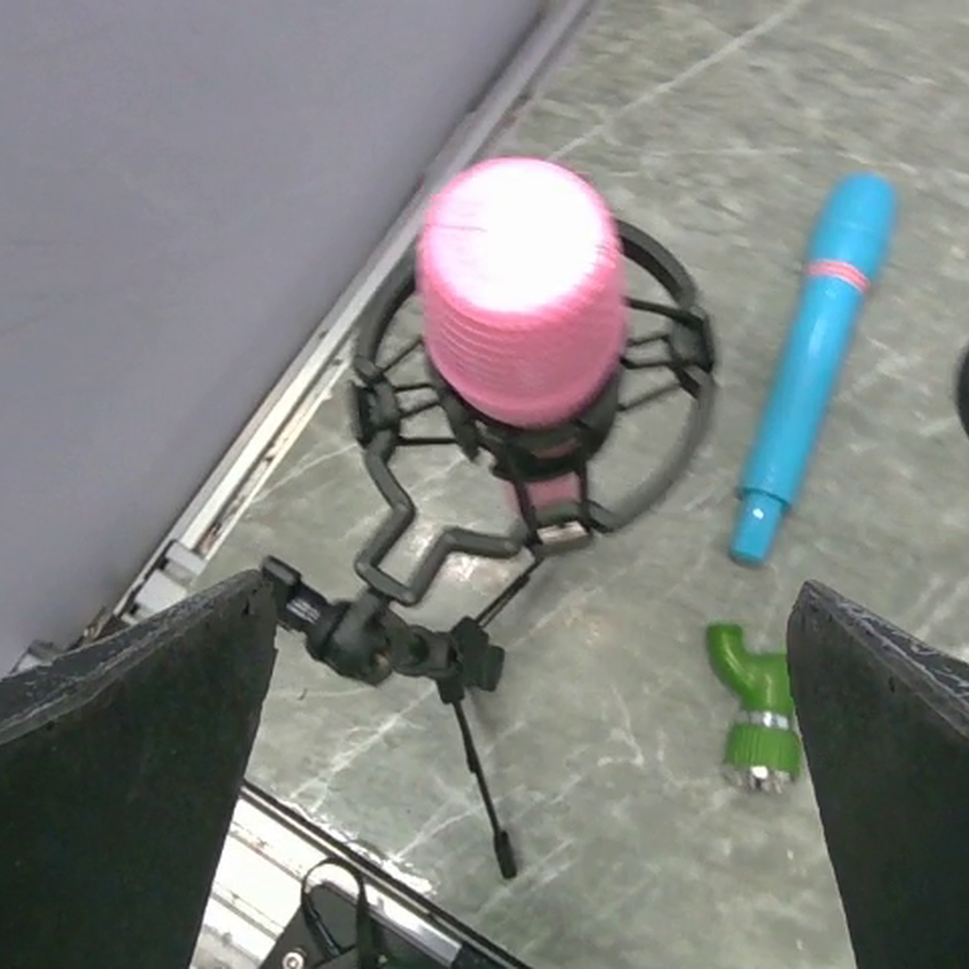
Prompt: am i left of the blue microphone seen at (856, 217)
Response: yes

Prompt: Report fingertip-to-pink microphone seen at (517, 257) range. Use a full sentence.
Response: From the end effector fingertips to the pink microphone seen at (517, 257) it is 6.2 cm.

Prompt: find the forward offset of the blue microphone seen at (856, 217) from the fingertips along the gripper's pointing direction
Use a full sentence.
Response: Only counting the approach direction, the blue microphone seen at (856, 217) is forward of the fingertip plane by 36.0 cm.

